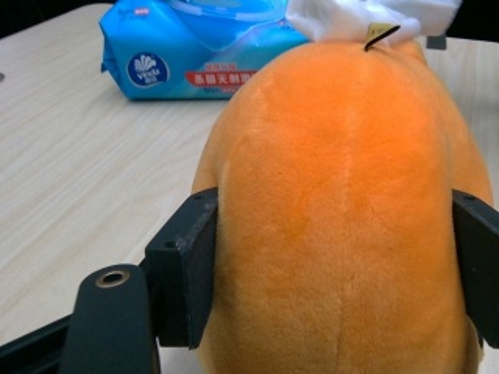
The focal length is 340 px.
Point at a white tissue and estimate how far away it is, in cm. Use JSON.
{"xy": [329, 19], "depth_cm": 11.9}
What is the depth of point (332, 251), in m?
0.072
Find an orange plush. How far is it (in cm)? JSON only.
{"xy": [342, 151], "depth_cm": 7.7}
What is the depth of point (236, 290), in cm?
7.6
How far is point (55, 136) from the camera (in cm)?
27.0
